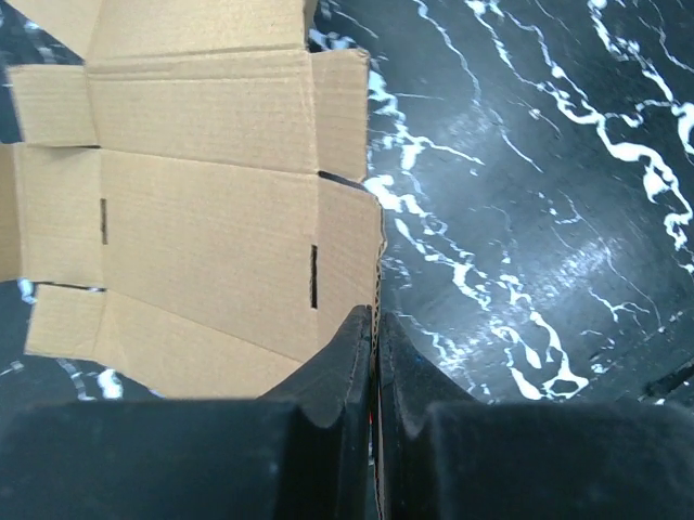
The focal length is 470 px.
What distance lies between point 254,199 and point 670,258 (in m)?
0.266

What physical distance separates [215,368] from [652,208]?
0.285 m

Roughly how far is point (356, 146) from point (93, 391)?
24.9 cm

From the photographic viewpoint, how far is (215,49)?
0.676 ft

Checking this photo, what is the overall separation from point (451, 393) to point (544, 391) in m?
0.248

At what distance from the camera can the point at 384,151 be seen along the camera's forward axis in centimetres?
30.9

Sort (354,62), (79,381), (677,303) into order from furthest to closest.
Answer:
(79,381)
(677,303)
(354,62)

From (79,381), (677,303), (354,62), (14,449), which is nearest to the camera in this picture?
(14,449)

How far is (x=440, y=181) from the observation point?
12.02 inches

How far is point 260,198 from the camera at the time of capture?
0.219 metres

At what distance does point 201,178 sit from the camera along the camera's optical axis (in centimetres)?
22.5

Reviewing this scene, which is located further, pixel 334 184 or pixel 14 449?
pixel 334 184

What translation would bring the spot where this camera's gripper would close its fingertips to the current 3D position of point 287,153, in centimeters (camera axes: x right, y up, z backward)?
(-3.5, 6.6, -6.2)

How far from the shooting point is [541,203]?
0.299m

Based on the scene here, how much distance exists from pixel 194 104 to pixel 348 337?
0.151 metres

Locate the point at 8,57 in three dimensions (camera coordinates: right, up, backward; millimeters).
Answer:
(-228, 137, -333)

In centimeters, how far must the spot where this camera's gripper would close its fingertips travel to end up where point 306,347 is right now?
8.1

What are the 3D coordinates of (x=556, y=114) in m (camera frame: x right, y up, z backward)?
(0.139, 0.097, -0.300)

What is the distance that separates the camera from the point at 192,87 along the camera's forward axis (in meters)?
0.214

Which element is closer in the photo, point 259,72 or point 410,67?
point 259,72

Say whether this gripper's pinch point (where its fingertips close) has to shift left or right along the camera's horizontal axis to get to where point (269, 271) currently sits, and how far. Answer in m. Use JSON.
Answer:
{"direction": "left", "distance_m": 0.045}

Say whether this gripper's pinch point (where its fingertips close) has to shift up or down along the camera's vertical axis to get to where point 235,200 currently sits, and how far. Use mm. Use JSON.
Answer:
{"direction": "up", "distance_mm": 47}

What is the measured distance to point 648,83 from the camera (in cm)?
29.6

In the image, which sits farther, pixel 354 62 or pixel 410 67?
pixel 410 67

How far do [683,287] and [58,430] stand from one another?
35.1 centimetres

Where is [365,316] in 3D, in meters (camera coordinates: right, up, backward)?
(0.006, -0.017, -0.137)

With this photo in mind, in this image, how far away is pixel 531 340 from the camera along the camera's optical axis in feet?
0.973
